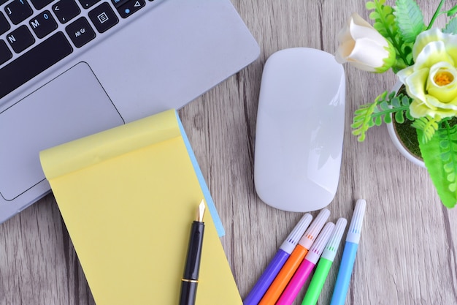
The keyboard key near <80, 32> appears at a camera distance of 43.1cm.
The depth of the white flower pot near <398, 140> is 44.1cm.
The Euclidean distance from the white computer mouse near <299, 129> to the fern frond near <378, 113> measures 6.4cm.
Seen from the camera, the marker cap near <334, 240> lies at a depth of 46.4cm.
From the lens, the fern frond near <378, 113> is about 40.4cm away.
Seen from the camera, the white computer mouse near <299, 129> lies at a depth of 45.0cm.
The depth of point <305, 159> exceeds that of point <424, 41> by 8.0cm.
